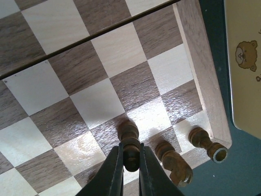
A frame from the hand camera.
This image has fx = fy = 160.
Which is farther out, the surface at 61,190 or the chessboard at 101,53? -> surface at 61,190
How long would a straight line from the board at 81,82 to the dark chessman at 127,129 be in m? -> 0.048
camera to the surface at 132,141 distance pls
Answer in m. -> 0.099
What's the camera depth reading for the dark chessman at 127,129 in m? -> 0.119
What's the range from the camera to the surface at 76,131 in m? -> 0.120
